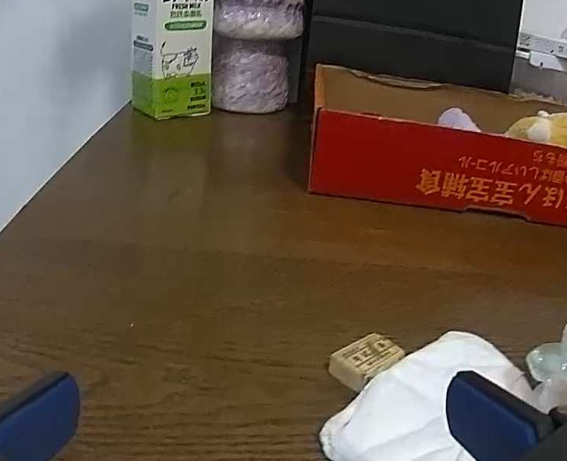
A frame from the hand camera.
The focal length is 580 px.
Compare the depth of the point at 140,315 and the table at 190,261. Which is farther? From the camera's viewpoint, the farther of the point at 140,315 and the table at 190,261 is the table at 190,261.
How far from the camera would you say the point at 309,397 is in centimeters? The distance between the lens and the point at 309,397 is 25.5 cm.
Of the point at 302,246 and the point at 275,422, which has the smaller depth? In the comparison between the point at 302,246 and the point at 275,422, the closer to the camera is the point at 275,422.
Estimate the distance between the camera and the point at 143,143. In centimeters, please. Seen from the camera, the point at 143,143 lies at a depth of 55.4 cm.
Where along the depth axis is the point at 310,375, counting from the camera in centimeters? From the lens, the point at 310,375 is about 27.0 cm away.
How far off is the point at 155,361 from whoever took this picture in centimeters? The estimated depth of the point at 155,361 from the camera is 26.6 cm.
